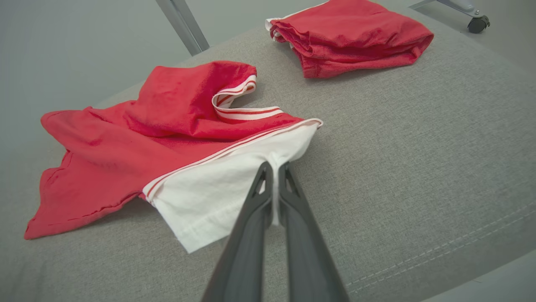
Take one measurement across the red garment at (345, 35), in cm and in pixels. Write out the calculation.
Real span ≈ 15.7 cm
Opposite edges: (291, 44), (421, 24)
Apparent span = sqrt((421 - 291)^2 + (44 - 24)^2) = 132 px
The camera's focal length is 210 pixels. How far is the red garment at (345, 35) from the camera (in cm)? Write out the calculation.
Depth = focal length * real span / apparent span = 210 * 15.7 / 132 = 25.0 cm
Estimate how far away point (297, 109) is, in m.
0.25
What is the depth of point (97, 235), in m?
0.23
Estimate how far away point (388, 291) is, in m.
0.16
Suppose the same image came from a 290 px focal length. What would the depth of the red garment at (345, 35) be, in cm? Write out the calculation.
Depth = focal length * real span / apparent span = 290 * 15.7 / 132 = 34.5 cm
